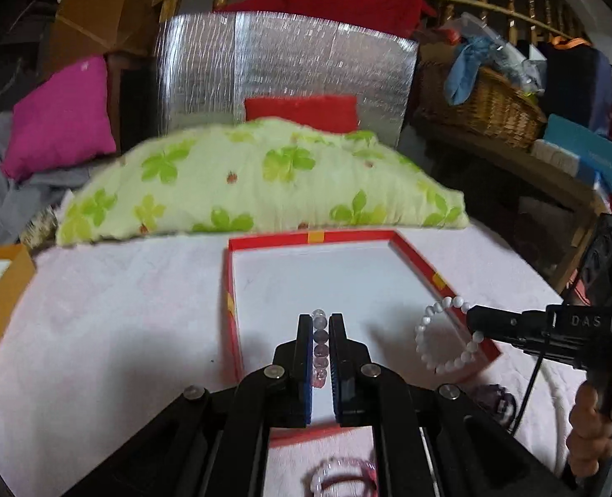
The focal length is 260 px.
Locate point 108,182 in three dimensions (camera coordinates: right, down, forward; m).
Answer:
(-0.382, -0.129, 0.373)

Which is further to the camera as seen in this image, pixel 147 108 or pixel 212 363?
pixel 147 108

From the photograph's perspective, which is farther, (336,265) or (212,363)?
(336,265)

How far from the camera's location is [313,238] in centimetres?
38.5

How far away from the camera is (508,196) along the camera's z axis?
2.456ft

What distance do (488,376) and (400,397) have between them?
0.254 metres

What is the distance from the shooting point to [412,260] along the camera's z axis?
0.371 metres

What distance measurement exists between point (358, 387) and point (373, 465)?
143mm

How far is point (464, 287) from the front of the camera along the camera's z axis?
35.7 cm

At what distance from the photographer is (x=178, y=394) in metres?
0.180

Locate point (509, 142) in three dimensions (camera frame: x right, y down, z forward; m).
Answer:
(0.621, -0.336, 0.555)

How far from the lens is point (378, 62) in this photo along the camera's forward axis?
76.8 centimetres

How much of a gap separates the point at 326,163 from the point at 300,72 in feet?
1.976

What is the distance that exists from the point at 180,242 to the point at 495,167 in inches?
44.06

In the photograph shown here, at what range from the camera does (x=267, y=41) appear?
0.698m

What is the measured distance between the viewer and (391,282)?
0.335 m

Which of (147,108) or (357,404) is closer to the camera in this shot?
(357,404)
